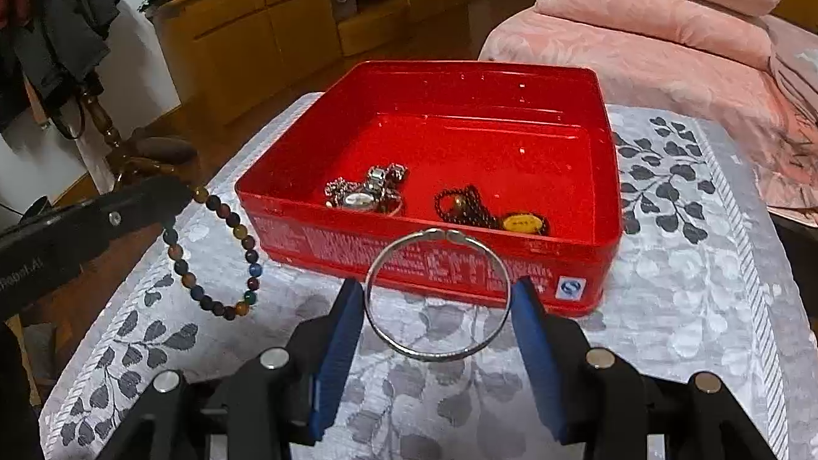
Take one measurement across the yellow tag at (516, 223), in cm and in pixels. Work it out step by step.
Real size ≈ 3.1 cm
Edges: (501, 222), (543, 225)
Size in pixels = sqrt((543 - 501)^2 + (225 - 222)^2) = 42 px
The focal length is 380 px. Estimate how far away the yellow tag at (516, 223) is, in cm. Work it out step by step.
Depth = focal length * real size / size in pixels = 380 * 3.1 / 42 = 28.0 cm
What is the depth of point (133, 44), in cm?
125.8
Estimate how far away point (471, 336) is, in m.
0.214
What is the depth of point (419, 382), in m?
0.193
